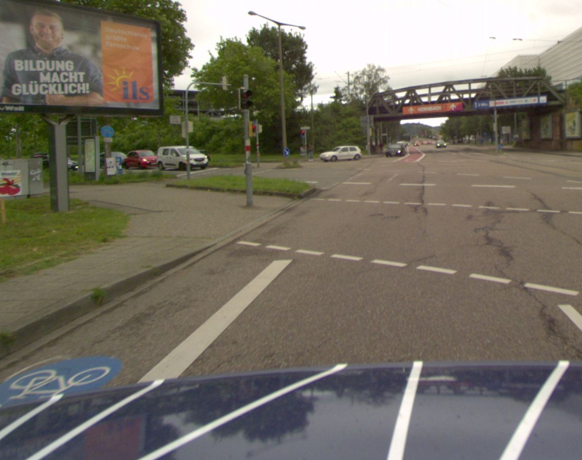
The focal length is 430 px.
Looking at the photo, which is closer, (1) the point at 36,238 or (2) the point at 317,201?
(1) the point at 36,238

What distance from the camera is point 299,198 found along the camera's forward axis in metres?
13.9

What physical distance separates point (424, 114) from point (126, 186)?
40975 millimetres

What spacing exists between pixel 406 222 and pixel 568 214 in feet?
11.4

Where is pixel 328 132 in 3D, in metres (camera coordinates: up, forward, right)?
(12.59, 56.77, 4.92)

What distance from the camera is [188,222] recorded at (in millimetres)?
10973

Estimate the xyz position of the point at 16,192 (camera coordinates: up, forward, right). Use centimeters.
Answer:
(91, 1060, -520)

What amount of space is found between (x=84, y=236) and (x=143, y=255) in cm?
218

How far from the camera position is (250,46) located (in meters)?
47.1

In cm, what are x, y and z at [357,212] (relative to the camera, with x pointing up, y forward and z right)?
(39, 1088, 169)

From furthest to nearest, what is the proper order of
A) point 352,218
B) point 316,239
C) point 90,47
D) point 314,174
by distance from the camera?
point 314,174
point 90,47
point 352,218
point 316,239

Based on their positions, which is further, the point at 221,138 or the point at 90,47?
the point at 221,138

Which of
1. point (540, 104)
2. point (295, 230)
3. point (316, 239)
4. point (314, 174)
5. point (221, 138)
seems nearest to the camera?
point (316, 239)

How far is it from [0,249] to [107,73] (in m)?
6.27

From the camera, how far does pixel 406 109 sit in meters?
54.4

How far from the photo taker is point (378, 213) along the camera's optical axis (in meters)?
10.5

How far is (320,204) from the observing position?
42.8 ft

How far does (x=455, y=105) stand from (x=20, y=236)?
158 ft

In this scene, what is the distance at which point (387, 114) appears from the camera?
188ft

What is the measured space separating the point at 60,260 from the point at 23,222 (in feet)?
16.9

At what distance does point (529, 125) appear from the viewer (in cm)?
4997

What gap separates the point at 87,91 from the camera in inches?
509

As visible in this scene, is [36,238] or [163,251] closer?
[163,251]
